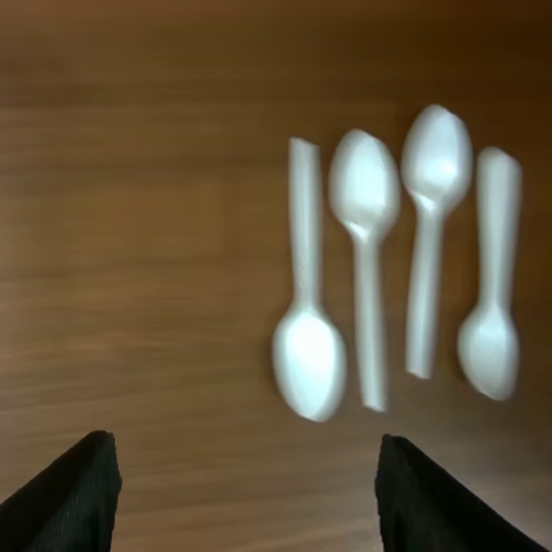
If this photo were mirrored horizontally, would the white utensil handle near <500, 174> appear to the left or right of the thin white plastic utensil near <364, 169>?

Left.

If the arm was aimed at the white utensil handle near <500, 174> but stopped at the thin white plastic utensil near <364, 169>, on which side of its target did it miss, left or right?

Left.

